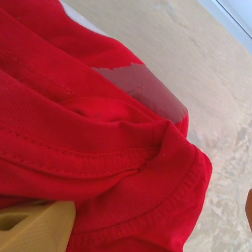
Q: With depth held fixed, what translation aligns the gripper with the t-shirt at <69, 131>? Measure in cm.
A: 3.6 cm left, then 3.4 cm up
